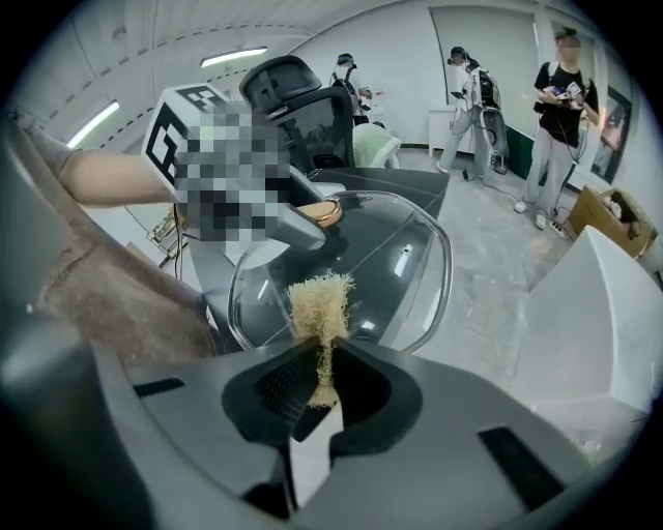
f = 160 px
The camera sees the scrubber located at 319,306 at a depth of 11.0 cm.
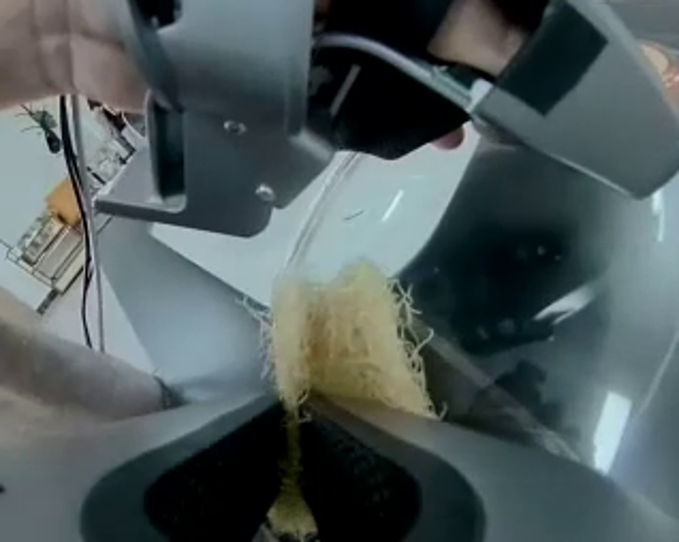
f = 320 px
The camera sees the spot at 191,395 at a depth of 19.3 cm.
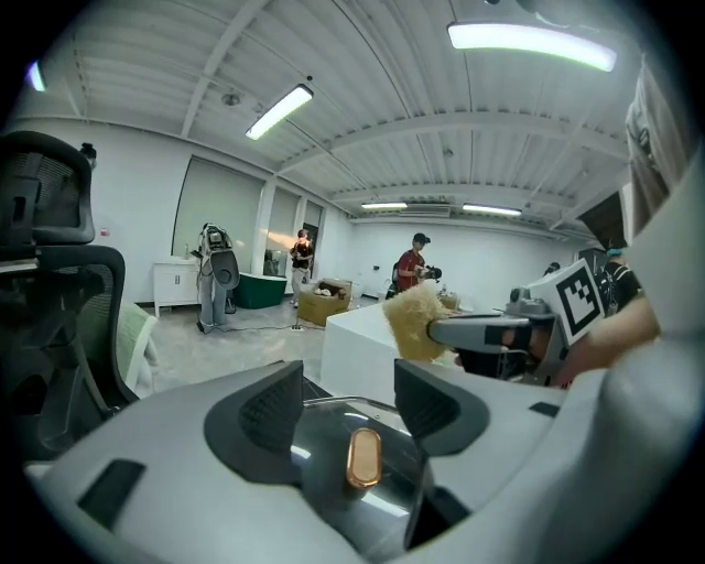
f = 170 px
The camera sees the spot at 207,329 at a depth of 161.5 cm.
